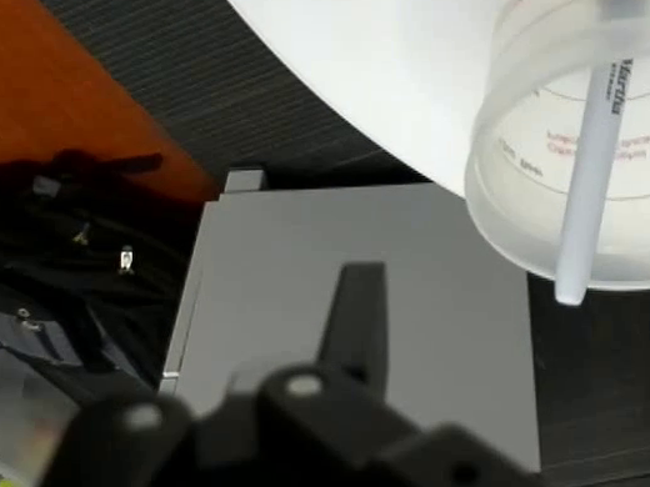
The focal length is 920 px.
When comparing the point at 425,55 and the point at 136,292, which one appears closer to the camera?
the point at 425,55

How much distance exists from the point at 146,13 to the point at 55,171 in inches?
13.18

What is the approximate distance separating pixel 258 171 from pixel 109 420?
1.34 metres

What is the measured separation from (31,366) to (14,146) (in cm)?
64.7

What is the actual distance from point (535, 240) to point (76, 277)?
1212 millimetres

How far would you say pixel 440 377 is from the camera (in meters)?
1.11

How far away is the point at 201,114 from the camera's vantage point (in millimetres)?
1374

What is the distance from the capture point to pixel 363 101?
14.50 inches

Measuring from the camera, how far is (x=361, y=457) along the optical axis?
3.81 inches

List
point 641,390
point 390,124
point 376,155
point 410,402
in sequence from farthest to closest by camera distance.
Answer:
point 641,390
point 376,155
point 410,402
point 390,124

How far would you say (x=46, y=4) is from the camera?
1.25 metres

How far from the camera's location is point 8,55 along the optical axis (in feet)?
4.35

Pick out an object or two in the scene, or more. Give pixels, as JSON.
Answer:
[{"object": "clear cup", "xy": [525, 30]}]

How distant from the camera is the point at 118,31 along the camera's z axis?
4.176 ft

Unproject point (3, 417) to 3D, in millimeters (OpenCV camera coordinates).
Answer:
(-592, 323, 1850)

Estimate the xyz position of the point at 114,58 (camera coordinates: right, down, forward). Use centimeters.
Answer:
(-28.5, -25.8, 130.8)

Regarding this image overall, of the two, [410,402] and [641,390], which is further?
[641,390]

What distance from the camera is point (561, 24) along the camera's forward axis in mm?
222
